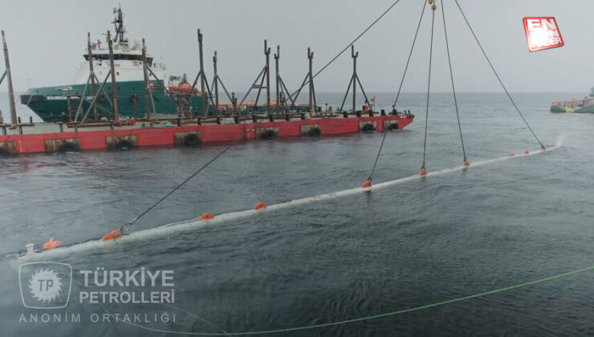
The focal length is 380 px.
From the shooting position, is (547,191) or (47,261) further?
(547,191)

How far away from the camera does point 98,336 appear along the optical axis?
7266mm

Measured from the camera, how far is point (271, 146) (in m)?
34.0

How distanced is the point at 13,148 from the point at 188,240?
24.2m

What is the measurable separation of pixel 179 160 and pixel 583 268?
919 inches

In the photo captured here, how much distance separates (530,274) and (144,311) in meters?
9.49

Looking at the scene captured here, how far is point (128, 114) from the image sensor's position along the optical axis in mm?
43406

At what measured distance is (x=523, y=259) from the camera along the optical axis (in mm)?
10828

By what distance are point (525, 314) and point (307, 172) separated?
1555 centimetres

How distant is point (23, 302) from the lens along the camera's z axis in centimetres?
827

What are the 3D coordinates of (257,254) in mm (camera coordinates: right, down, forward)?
(-1145, 2487, 10953)

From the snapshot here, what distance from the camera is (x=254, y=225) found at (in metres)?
13.2

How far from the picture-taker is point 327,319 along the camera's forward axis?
788cm

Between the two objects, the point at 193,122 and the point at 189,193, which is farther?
the point at 193,122

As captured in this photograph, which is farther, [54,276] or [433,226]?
[433,226]

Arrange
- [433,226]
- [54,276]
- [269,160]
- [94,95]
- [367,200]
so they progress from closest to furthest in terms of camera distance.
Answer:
[54,276], [433,226], [367,200], [269,160], [94,95]

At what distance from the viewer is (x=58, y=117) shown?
40469mm

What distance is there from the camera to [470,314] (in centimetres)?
809

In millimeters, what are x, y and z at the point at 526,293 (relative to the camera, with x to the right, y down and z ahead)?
(5423, 2954, 8992)

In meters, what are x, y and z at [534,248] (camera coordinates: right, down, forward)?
(7.27, 2.45, 11.65)

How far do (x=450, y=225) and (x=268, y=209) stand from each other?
22.0ft

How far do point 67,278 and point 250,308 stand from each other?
4800 millimetres

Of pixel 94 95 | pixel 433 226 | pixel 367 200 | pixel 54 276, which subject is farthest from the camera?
pixel 94 95
